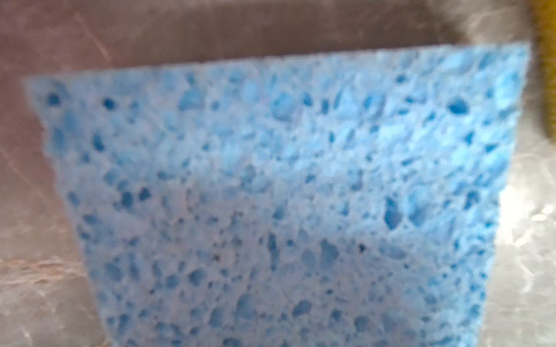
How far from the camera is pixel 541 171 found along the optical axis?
0.243ft

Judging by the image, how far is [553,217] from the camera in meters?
0.08

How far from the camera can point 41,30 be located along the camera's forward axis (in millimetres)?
73

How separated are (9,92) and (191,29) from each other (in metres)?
0.04

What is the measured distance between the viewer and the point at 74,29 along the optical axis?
0.07 m

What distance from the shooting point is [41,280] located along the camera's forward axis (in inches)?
3.54

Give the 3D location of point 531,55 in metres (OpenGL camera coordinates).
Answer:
(0.051, 0.022, -0.068)

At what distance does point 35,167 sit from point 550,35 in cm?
11.0

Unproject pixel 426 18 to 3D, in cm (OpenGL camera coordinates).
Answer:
(2.9, 2.8, -6.8)

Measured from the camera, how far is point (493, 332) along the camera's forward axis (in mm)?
86

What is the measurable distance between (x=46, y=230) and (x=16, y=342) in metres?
0.04

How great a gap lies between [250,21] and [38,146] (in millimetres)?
53

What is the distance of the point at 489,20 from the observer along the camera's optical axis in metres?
0.07

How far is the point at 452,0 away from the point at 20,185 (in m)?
0.10

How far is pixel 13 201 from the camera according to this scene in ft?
0.28

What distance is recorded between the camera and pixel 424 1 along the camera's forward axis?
0.07 metres

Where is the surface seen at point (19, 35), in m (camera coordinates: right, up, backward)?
(-0.051, 0.025, -0.074)

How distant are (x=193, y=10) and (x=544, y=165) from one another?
0.08m
